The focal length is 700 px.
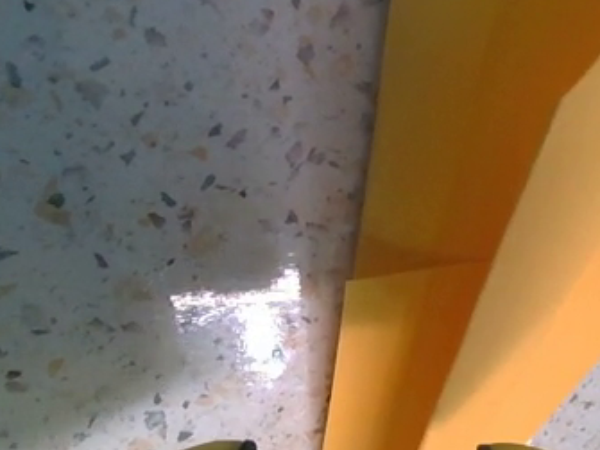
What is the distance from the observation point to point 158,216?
96 millimetres

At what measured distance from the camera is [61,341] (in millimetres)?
96

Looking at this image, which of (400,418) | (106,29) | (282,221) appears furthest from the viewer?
(400,418)

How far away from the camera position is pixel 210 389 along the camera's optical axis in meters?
0.110

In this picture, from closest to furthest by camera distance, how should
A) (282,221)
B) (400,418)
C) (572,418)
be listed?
(282,221)
(400,418)
(572,418)

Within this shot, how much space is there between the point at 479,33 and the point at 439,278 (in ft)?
0.134

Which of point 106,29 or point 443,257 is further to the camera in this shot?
point 443,257

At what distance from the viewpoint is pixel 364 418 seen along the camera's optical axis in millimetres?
124

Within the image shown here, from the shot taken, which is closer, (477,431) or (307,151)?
(307,151)

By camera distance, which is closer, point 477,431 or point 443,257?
point 443,257

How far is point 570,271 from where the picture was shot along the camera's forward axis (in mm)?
129

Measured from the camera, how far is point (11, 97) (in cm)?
8.3

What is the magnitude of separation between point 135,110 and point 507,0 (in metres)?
0.058

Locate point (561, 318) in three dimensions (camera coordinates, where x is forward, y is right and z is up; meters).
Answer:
(0.137, 0.053, -0.019)

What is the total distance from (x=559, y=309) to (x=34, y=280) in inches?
3.78

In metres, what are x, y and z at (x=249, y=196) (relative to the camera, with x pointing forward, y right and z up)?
(0.100, -0.007, 0.004)

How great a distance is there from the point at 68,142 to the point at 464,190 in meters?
0.061

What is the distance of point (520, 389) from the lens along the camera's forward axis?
0.140 m

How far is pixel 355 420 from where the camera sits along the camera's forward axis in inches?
4.86

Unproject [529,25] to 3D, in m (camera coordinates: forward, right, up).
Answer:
(0.105, 0.036, 0.031)

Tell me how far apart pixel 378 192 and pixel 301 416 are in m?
0.041

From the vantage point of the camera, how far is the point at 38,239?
3.54 inches
